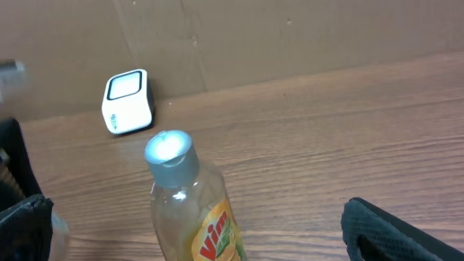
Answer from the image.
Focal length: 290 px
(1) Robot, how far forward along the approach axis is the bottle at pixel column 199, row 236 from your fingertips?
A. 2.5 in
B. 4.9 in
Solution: A
